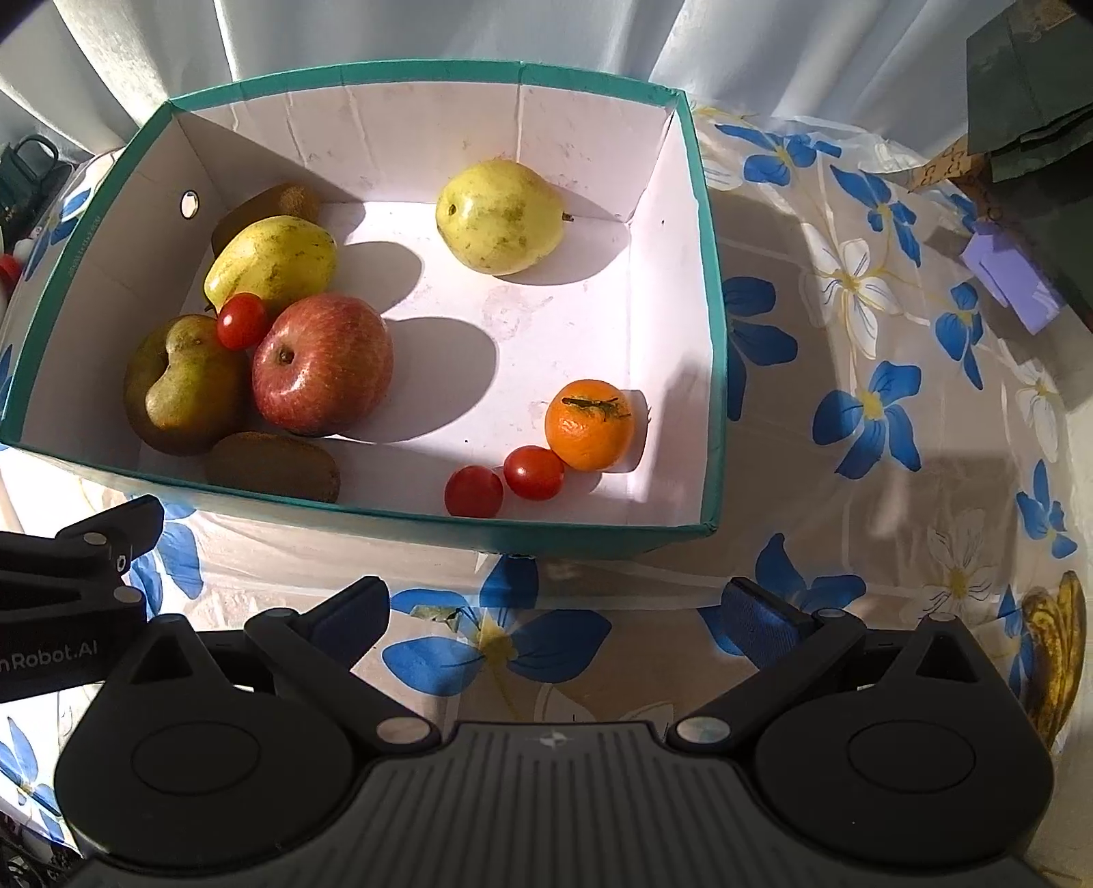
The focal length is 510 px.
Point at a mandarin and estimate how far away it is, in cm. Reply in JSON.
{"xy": [588, 424], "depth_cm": 21.8}
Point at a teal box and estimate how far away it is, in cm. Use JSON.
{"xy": [708, 342], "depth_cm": 16.1}
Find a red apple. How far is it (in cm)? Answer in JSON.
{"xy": [322, 366], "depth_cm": 19.2}
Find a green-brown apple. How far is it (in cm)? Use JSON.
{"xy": [181, 386], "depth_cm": 18.1}
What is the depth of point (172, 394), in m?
0.18
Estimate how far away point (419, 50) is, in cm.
29.3
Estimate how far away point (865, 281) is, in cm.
30.7
